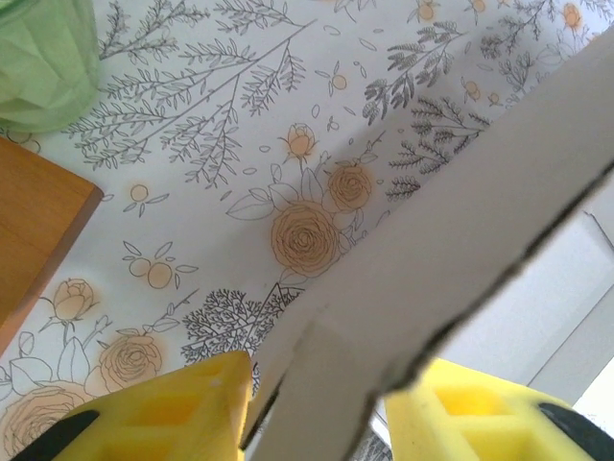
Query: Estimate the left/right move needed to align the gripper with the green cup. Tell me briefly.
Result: Roughly 8 cm left.
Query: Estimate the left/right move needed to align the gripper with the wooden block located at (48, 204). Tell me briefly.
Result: Roughly 11 cm left.
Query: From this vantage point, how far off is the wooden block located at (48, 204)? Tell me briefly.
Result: The depth is 16 cm.
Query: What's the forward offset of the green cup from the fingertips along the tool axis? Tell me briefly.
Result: About 6 cm.
